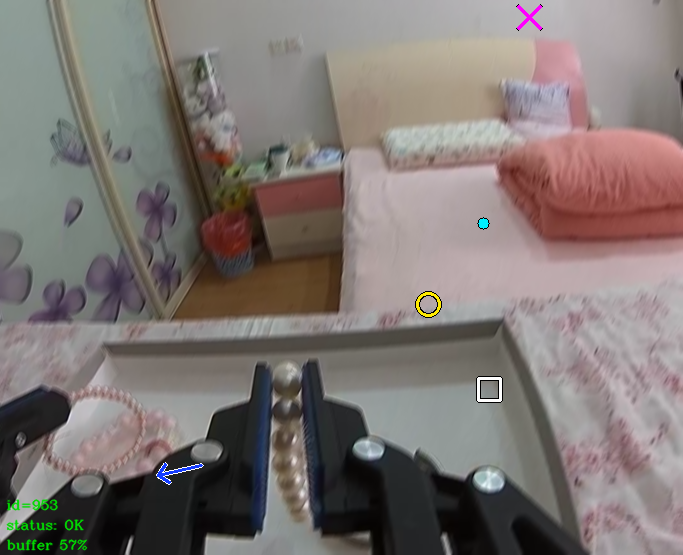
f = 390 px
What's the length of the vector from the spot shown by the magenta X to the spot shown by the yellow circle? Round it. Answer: 1.97m
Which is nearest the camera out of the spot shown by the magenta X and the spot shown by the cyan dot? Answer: the spot shown by the cyan dot
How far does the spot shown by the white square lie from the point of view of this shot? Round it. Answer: 0.25m
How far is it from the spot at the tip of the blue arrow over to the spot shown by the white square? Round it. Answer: 0.23m
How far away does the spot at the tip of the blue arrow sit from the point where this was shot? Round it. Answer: 0.06m
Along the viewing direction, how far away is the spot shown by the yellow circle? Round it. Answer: 0.86m
